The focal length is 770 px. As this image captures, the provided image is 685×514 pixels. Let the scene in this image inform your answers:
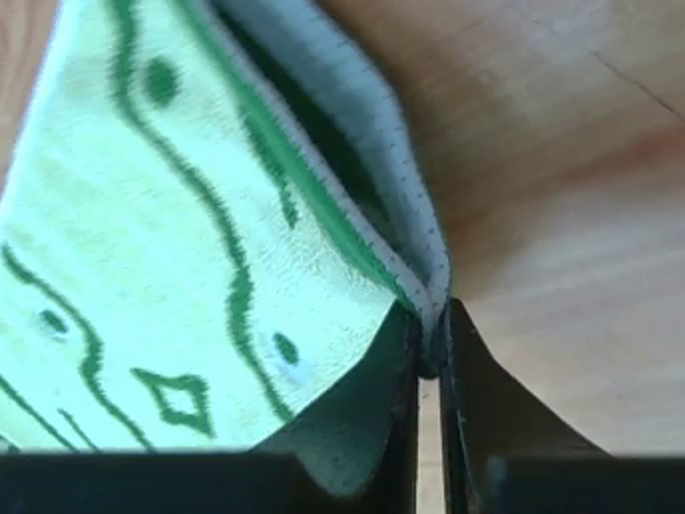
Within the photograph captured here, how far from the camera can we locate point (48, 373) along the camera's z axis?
327 mm

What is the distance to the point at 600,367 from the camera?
16.6cm

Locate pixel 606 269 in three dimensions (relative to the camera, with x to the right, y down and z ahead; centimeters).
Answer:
(5.2, 0.3, 14.8)

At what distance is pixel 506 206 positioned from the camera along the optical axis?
0.501ft

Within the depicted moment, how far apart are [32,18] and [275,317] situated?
97mm

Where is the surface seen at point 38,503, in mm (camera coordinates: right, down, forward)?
(-13, 11, 35)

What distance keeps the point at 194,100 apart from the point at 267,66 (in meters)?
0.02

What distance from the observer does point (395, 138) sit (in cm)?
14.7

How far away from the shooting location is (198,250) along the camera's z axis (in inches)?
8.11

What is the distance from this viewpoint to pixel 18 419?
388 millimetres

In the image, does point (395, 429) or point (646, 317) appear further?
point (646, 317)

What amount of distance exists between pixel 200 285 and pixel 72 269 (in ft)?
0.20

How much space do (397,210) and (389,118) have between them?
0.02 meters

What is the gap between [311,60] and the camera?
0.487 ft

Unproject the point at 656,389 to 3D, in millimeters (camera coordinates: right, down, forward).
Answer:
(67, 29, 160)

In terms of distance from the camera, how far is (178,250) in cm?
21.2

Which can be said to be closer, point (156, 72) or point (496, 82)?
point (496, 82)

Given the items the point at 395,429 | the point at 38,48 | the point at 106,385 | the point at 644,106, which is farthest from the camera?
the point at 106,385

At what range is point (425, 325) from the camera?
13.1cm

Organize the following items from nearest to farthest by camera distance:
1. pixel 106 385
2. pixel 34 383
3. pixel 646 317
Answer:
pixel 646 317, pixel 106 385, pixel 34 383

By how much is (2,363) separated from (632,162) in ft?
0.98

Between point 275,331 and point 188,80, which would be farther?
point 275,331

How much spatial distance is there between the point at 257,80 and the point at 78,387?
205 mm
